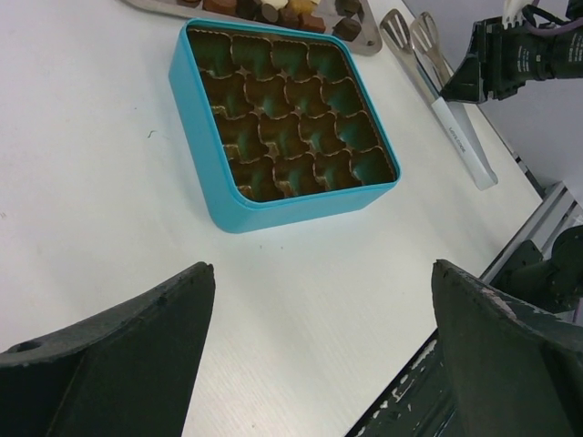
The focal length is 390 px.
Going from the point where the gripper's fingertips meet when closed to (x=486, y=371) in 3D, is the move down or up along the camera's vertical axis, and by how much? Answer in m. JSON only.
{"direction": "down", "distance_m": 0.019}

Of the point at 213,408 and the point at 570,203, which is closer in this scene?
the point at 213,408

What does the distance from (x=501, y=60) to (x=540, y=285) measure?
0.272 meters

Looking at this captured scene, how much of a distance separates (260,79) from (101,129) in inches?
5.66

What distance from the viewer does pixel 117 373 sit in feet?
0.271

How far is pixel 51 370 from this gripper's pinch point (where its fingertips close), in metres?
0.098

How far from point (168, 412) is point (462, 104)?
1.884 feet

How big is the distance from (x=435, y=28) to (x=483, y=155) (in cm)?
25.3

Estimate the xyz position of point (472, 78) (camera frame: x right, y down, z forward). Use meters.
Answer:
(0.238, -0.184, 0.497)

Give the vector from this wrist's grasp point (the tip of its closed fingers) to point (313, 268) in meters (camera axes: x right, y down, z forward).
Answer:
(0.010, 0.028, 0.224)

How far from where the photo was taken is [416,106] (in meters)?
0.544

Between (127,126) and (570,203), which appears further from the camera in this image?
(570,203)

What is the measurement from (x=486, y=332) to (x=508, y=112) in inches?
27.83

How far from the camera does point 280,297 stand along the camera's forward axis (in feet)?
1.139

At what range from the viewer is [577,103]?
0.589 m

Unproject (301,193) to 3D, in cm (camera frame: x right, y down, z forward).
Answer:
(1.0, -2.3, 35.8)

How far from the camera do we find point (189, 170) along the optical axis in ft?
1.167

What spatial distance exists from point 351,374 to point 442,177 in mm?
293

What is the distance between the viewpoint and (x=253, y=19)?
452 mm

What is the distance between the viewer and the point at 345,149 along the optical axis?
379 mm

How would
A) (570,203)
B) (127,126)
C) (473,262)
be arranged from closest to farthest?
(127,126) → (473,262) → (570,203)

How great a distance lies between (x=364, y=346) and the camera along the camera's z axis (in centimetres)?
36.4

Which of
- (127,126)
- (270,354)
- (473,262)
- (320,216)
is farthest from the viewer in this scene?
(473,262)

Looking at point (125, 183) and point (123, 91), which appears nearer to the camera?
point (125, 183)

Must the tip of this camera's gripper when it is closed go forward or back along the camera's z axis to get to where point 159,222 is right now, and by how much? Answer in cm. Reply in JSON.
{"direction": "forward", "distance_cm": 17.9}

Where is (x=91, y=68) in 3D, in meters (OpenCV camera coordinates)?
(-0.171, -0.129, 0.353)

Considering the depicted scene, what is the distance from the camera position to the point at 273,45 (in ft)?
1.296
